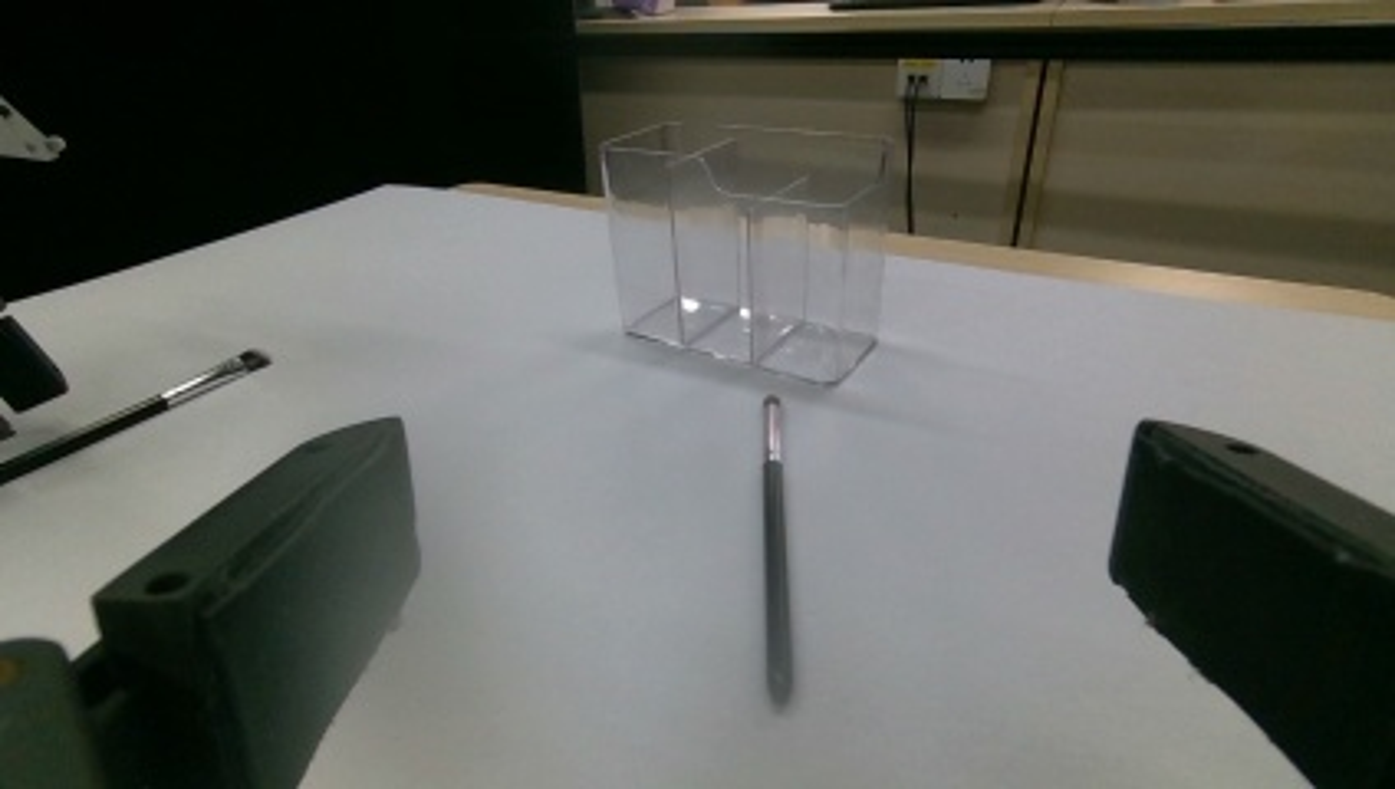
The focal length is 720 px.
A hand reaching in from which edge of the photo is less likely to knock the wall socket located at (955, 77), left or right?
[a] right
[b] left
b
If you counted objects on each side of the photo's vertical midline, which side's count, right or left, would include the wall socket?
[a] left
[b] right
b
